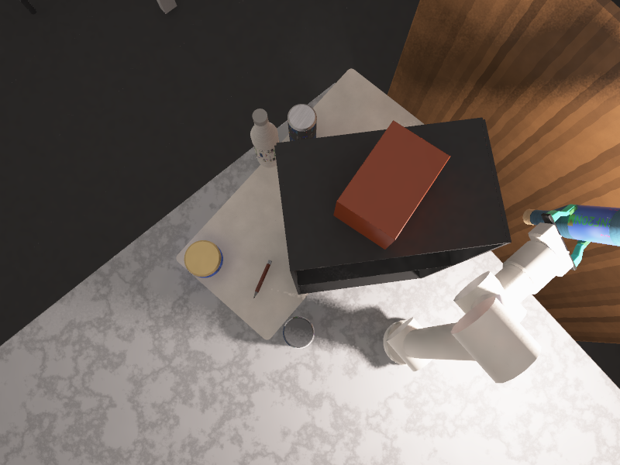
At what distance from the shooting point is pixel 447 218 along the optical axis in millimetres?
627

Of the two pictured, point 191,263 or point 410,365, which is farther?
point 191,263

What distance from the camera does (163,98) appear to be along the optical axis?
82.09 inches

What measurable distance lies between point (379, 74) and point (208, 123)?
0.788 meters

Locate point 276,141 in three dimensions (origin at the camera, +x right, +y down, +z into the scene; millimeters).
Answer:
(-74, -199, 1035)

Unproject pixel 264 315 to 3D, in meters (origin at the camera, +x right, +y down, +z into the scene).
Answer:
(-0.105, 0.191, 1.094)

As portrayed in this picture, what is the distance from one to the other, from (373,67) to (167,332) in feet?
5.055

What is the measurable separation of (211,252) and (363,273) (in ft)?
1.295

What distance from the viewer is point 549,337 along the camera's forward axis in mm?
1088

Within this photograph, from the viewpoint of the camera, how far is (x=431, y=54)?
1305mm

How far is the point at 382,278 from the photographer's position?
1.105m

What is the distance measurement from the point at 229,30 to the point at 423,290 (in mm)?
1608

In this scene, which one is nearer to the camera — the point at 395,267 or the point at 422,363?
the point at 395,267

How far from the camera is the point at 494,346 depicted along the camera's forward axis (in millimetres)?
590

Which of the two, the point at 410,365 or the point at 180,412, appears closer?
the point at 410,365

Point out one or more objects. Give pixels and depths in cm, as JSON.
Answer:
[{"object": "bottle", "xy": [584, 223], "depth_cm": 77.3}]

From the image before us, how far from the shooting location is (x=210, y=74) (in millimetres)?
2107

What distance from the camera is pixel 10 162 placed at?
2.027 metres
